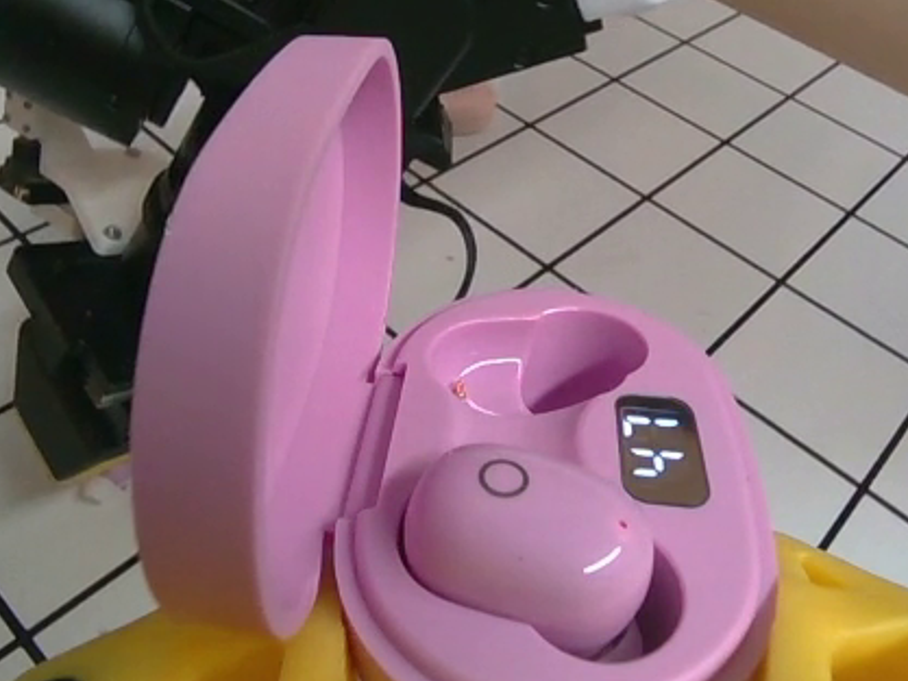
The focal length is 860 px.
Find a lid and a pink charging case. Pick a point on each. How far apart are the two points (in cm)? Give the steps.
Lid: pixel (262, 336), depth: about 5.5 cm
Pink charging case: pixel (286, 475), depth: about 7.5 cm
Offset in the image plane: about 1.4 cm
Depth offset = 7.5 - 5.5 = 2.0 cm
Straight-line distance = sqrt(offset in the image plane^2 + depth offset^2) = sqrt(1.4^2 + 2.0^2) = 2.4 cm
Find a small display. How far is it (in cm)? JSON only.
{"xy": [658, 442], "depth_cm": 8.6}
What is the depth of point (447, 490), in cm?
7.1
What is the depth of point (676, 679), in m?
0.06
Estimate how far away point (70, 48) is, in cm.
21.8
